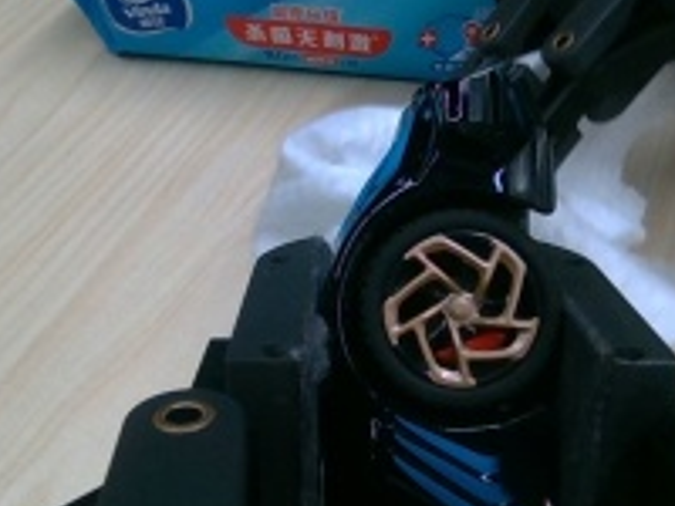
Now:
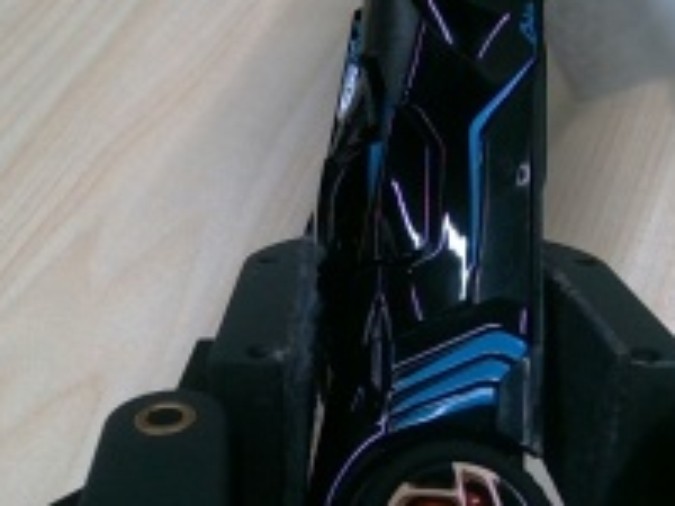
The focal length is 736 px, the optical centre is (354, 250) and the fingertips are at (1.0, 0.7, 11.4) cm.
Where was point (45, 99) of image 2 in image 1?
[13, 351]
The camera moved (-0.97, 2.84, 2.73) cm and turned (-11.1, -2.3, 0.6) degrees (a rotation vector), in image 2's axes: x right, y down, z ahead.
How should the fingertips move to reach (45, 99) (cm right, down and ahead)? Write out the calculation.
Match in image 1: (13, 351)
Lens distortion: small
Corrected for the turn = (13, 351) rotated by (11.1, 2.3, -0.6) degrees = (51, 211)
Shift in y = 211 - 99 = 112 px
Pixels from centre = 211 - 250 = -39 px
Depth = (focal length * move down - pixels from centre * move ahead) / shift = (736 * 2.84 - (-39) * 2.73) / 112 = (2090.24 - (-106.47)) / 112 = 2196.71 / 112 = 19.6 cm
Right of the camera = (x - centre x) * depth / focal length = (45 - 354) * 19.6 / 736 = -8.2 cm
Down from the camera = (y - centre y) * depth / focal length = (99 - 250) * 19.6 / 736 = -4.0 cm
From the fingertips = (right, down, depth) - fingertips = (-8.2, -4.0, 19.6) - (1.0, 0.7, 11.4) = (-9.2, -4.7, 8.2) cm
Between the fingers? no
